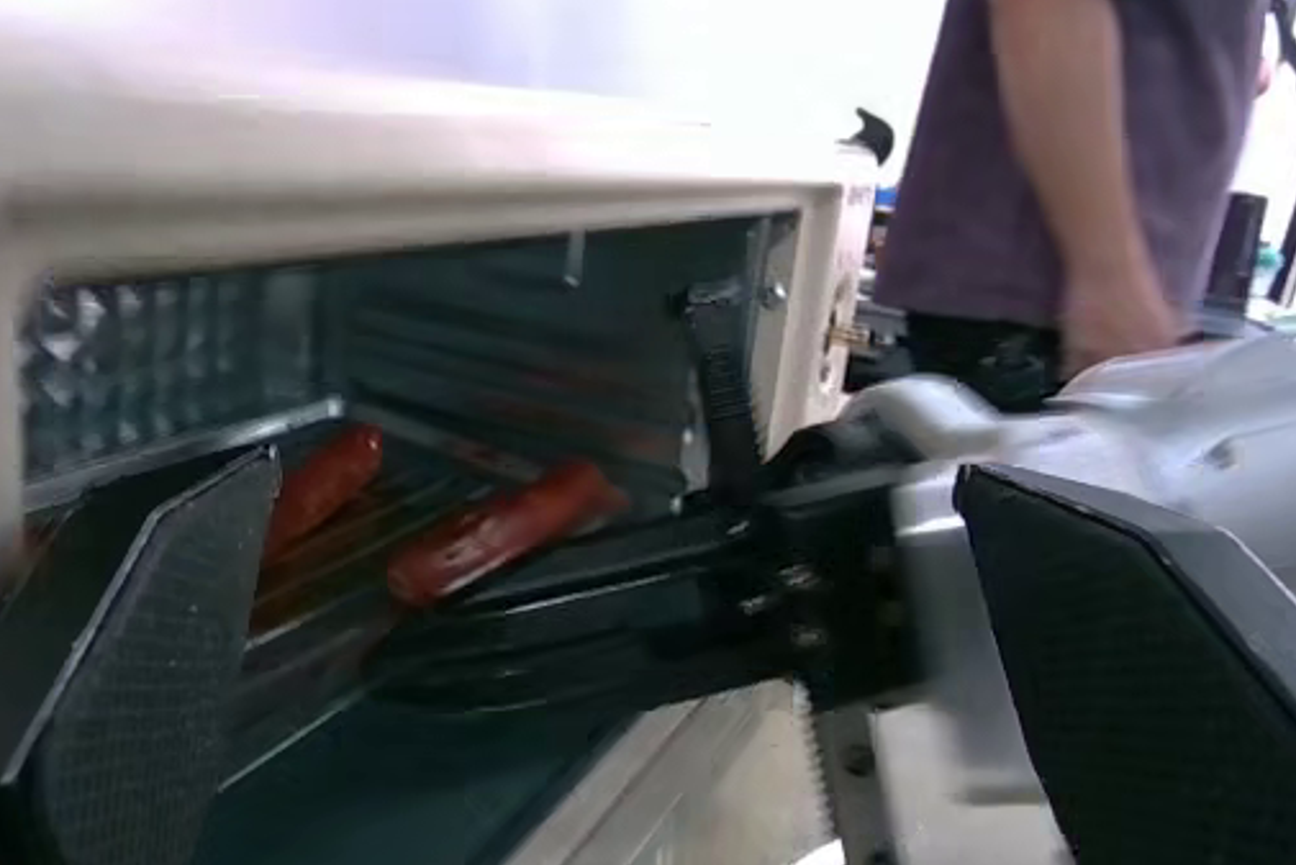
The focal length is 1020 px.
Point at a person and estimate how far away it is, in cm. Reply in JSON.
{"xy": [1109, 65], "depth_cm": 79.2}
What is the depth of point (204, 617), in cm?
8.1
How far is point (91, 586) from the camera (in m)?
0.067
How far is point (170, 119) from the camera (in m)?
0.101
